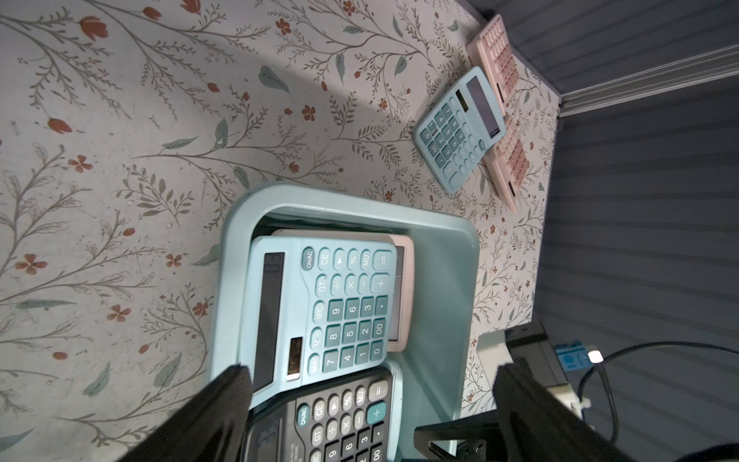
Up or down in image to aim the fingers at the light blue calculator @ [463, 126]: up
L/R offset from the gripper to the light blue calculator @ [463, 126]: right: 15 cm
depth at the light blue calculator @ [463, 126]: 40 cm
